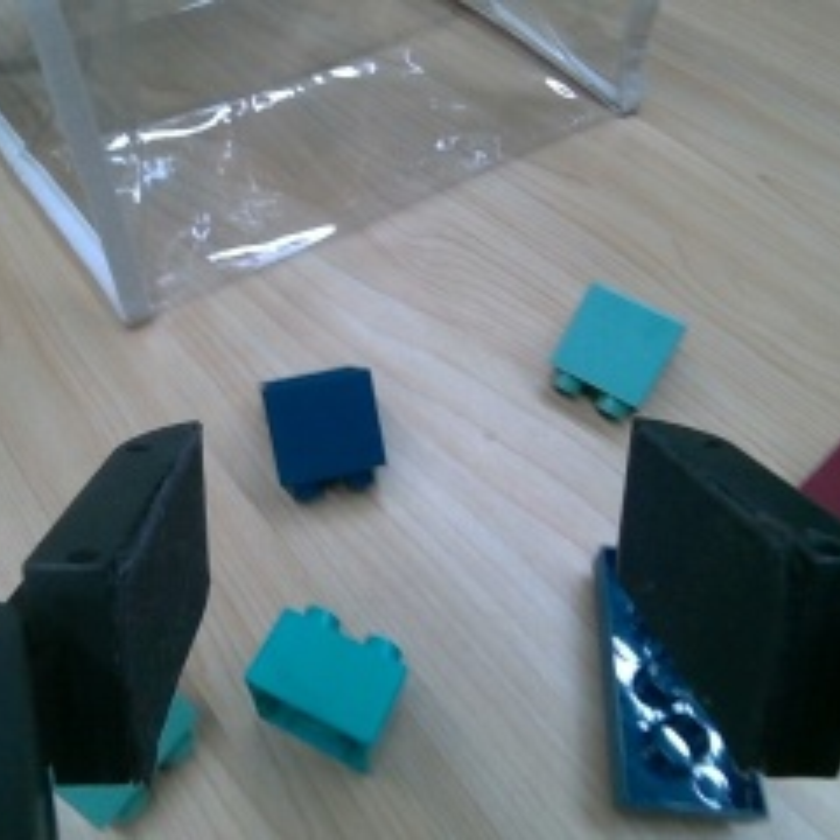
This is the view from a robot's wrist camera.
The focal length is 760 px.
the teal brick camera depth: 0.165 metres
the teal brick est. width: 0.031 metres
